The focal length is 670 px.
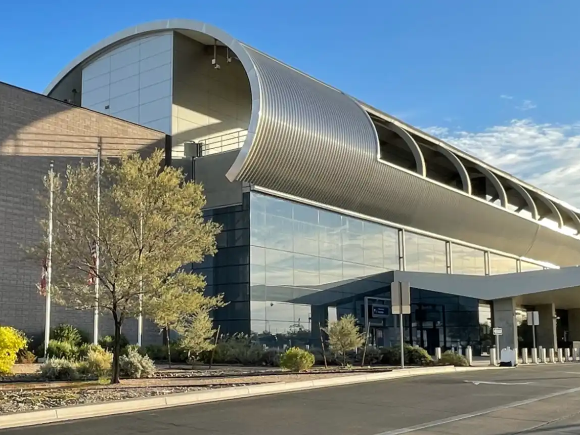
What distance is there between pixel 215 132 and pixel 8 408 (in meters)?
25.1

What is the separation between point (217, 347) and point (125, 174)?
1254 cm

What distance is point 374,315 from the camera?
121ft

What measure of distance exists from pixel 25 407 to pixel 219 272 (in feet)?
61.3

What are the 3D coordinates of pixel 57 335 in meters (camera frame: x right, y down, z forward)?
(-9.18, 4.64, 26.46)

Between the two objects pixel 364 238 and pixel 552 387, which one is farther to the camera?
pixel 364 238

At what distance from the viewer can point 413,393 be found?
16.0 metres

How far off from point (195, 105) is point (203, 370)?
53.3 ft

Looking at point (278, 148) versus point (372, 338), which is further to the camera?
point (372, 338)

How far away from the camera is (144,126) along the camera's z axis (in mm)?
33446

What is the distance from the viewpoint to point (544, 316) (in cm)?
4351

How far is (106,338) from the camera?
27743 mm

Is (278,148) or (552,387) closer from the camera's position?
(552,387)

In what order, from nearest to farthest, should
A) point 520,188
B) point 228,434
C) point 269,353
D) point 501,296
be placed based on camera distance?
point 228,434, point 269,353, point 501,296, point 520,188

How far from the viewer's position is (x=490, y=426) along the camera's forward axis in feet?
35.4

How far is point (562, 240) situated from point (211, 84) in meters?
36.4

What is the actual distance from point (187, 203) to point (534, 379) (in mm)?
12428

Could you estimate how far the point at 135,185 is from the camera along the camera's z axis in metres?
16.4

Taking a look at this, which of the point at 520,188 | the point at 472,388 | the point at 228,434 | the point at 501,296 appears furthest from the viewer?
the point at 520,188

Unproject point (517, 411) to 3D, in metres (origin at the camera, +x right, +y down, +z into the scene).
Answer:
(4.29, 3.67, 12.64)

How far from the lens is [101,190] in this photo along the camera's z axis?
17349 millimetres

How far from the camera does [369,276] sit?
37.2 meters

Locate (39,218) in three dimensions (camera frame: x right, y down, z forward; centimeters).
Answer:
(-977, 3, 2610)
